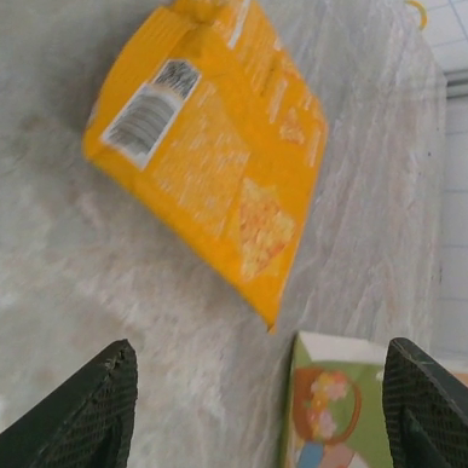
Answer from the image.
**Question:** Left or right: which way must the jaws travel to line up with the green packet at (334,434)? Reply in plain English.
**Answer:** Compared with the jaws, the green packet at (334,434) is off to the right.

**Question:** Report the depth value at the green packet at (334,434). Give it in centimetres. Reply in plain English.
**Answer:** The green packet at (334,434) sits 23.1 cm from the camera.

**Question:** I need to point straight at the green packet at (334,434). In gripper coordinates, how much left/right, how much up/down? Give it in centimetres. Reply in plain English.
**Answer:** To line the gripper up with the green packet at (334,434) in its own frame, it should move 3.8 cm right and 13.4 cm down.

